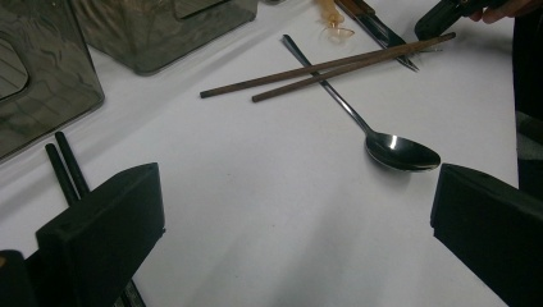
Is there a metal spoon in this image? -> yes
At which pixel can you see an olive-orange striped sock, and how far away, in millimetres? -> I'd need a view that shows the olive-orange striped sock, and this one doesn't.
If you measured straight from pixel <323, 143> to pixel <429, 28> with a ruler, what would you get? Use a full sentence. -> The real-world distance between pixel <323, 143> and pixel <429, 28> is approximately 206 millimeters.
